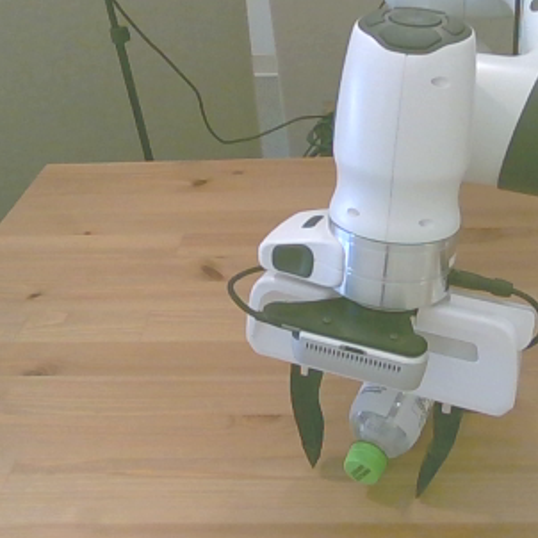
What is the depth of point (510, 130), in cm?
47.4
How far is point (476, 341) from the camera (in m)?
0.459
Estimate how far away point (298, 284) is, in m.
0.480
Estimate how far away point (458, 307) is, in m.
0.458
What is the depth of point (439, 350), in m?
0.472
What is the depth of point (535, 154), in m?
0.475
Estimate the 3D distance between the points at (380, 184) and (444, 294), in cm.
10.0
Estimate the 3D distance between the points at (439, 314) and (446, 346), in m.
0.026
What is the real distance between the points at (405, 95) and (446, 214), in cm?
8.5
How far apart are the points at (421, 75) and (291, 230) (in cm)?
15.1
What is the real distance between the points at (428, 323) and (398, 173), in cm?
11.5
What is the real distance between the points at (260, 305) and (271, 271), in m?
0.034
